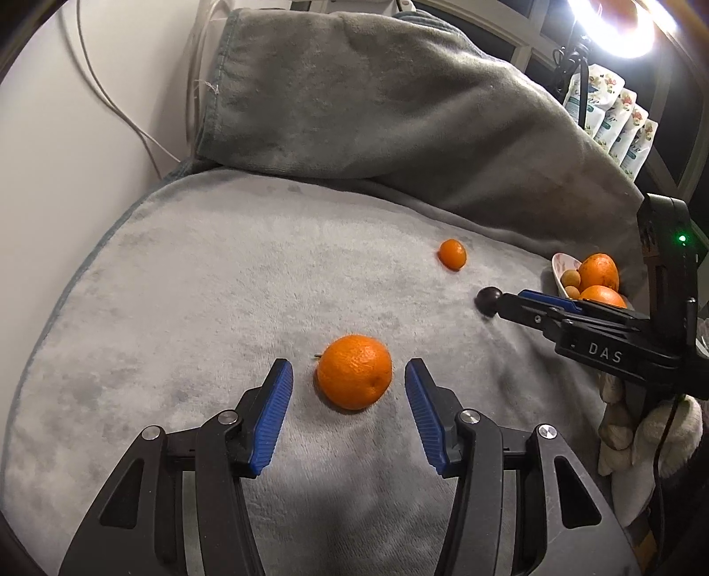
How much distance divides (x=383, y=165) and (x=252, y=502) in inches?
11.37

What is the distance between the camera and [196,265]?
0.543ft

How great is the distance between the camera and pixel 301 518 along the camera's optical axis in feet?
0.28

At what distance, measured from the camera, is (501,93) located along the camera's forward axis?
0.19 m

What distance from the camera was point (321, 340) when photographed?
0.15 m

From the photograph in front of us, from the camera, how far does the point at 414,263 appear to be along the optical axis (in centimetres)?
22.3

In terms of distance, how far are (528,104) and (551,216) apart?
15.6cm

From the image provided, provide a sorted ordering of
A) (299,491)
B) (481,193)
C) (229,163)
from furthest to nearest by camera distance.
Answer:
1. (481,193)
2. (229,163)
3. (299,491)

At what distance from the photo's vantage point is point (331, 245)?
0.21m

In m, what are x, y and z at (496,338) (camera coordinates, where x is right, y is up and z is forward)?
(0.114, -0.034, 0.188)

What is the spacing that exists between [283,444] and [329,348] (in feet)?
0.17

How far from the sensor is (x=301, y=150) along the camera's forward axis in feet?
0.82

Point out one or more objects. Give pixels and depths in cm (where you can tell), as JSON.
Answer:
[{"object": "grey blanket", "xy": [199, 288], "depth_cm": 15.4}, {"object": "bright lamp", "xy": [621, 22]}, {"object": "mandarin", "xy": [355, 371], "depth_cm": 11.9}]

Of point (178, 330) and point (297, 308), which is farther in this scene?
point (297, 308)

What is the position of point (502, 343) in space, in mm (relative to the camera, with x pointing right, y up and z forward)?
(119, -38, 186)

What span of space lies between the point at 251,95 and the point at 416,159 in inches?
7.05

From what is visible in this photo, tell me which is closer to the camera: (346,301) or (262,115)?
(346,301)

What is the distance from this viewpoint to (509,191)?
26.7 cm
